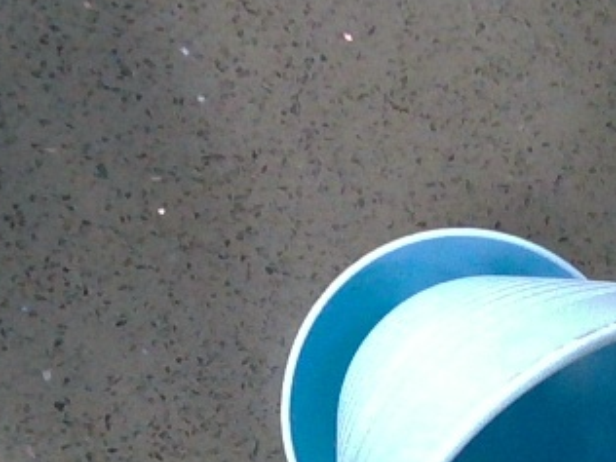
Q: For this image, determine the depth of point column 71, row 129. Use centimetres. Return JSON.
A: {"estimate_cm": 24.1}
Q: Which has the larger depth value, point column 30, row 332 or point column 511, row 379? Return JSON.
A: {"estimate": "point column 30, row 332"}
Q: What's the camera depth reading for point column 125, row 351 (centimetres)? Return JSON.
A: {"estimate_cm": 23.0}
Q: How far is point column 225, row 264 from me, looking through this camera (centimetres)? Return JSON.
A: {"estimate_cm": 23.8}
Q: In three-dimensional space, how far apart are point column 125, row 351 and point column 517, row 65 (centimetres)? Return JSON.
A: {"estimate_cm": 15.4}
